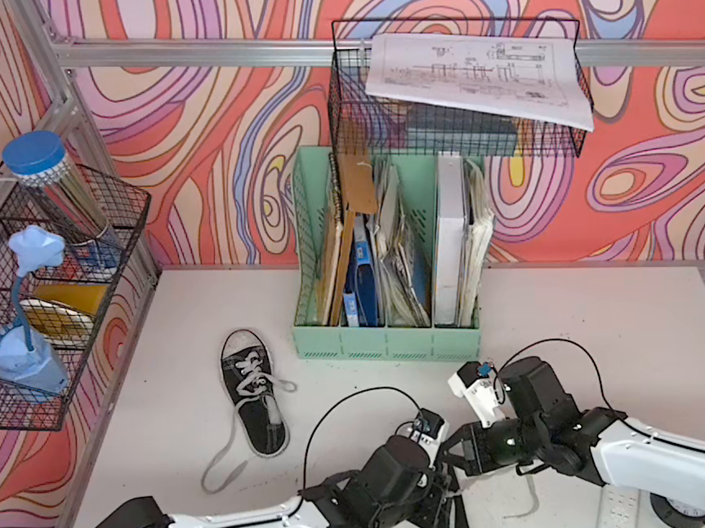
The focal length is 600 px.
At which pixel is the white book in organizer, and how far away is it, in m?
(448, 201), 0.946 m
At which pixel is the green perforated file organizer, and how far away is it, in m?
(412, 176), 1.080 m
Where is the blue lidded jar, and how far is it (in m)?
(38, 161), 0.702 m
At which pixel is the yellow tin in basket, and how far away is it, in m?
(55, 310), 0.714 m
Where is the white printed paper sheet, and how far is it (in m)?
(541, 77), 0.851 m
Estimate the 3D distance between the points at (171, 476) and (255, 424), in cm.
15.0
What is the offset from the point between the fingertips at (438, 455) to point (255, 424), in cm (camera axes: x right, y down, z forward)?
-28.8, -2.8, 9.5
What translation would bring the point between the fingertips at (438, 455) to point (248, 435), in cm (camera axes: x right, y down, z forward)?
-30.0, -1.0, 10.1
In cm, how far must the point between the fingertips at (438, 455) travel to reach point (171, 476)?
42.4
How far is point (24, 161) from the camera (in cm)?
71.3
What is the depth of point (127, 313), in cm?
118.8
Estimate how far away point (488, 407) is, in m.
0.807
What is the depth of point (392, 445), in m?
0.678
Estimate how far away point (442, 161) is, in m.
1.026
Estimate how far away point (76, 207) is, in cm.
76.5
